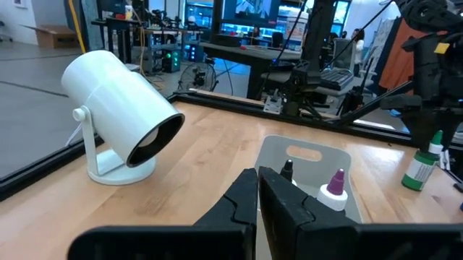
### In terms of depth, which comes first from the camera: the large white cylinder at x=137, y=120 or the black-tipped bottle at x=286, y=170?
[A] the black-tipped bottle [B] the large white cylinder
[A]

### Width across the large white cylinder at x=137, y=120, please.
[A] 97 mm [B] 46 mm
[A]

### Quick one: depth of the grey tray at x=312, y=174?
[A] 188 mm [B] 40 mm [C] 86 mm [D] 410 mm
[D]

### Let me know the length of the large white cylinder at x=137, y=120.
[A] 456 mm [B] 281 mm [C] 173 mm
[C]

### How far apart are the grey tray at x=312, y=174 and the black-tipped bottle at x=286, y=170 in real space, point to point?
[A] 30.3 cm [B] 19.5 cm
[B]

